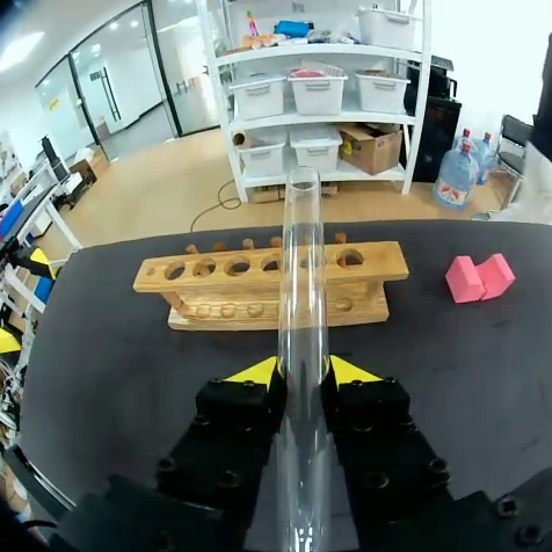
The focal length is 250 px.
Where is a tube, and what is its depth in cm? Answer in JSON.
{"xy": [304, 443], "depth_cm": 8.5}
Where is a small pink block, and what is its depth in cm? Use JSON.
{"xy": [463, 278], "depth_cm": 23.6}
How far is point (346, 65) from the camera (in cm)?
121.0
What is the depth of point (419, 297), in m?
0.263
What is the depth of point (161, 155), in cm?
235.9
